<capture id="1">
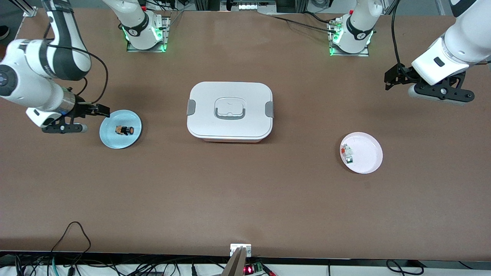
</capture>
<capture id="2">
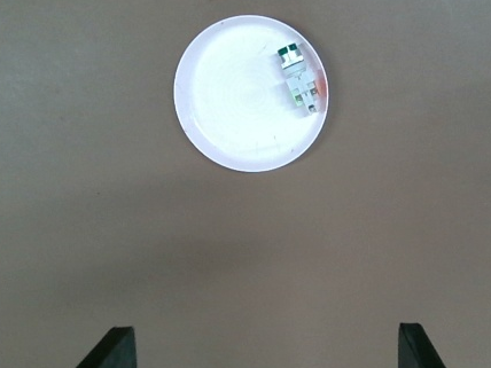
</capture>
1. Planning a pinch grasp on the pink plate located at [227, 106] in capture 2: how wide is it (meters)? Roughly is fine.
0.19 meters.
